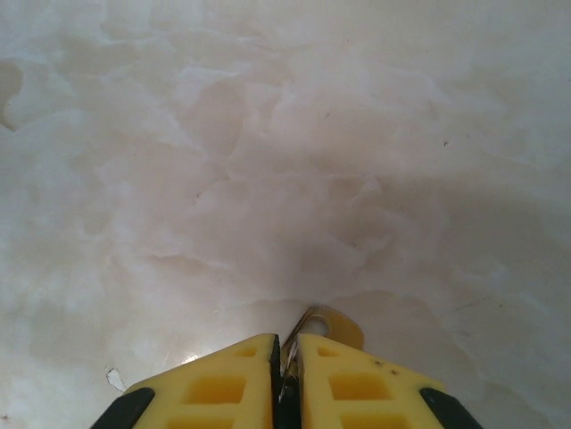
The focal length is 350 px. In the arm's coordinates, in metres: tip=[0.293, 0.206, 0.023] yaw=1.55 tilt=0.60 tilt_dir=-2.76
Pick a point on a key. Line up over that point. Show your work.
Key: at (329, 326)
Spot straight below the gripper: (299, 338)
Error right in the picture ≈ 0.010 m
Error up in the picture ≈ 0.004 m
Picture right, in the arm's axes = (cos(yaw), sin(yaw)) = (cos(1.55), sin(1.55)) = (0.021, 1.000)
Picture up, in the arm's axes = (-sin(yaw), cos(yaw)) = (-1.000, 0.021)
Move = error right × picture right + error up × picture up = 0.010 × (0.021, 1.000) + 0.004 × (-1.000, 0.021) = (-0.004, 0.010) m
New position = tip + move = (0.293, 0.206) + (-0.004, 0.010) = (0.289, 0.216) m
Distance to move = √((-0.004)² + 0.010²) = 0.011 m
Lined up already (within 0.02 m)? 0.011 < 0.02, so yes
